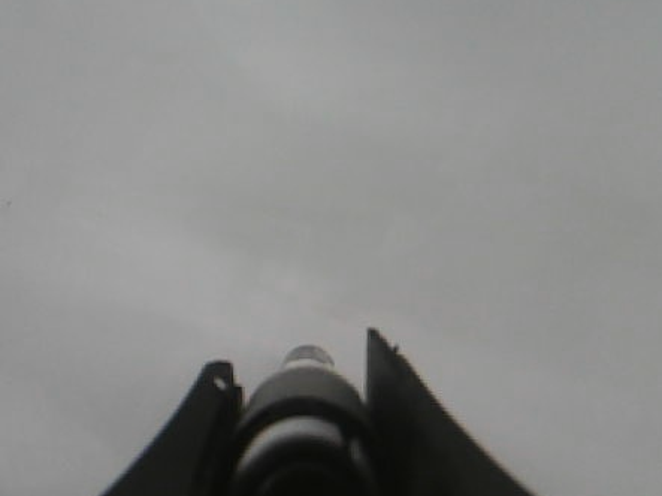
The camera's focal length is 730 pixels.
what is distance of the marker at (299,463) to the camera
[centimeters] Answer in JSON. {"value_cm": 8.7}
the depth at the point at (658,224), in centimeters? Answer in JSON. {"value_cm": 23.0}
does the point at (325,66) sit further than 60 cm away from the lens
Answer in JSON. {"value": false}
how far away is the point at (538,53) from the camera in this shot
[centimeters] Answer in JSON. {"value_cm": 22.6}
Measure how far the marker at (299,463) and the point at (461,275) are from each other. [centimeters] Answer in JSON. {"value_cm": 16.7}
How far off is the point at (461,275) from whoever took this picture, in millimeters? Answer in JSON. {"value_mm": 246}
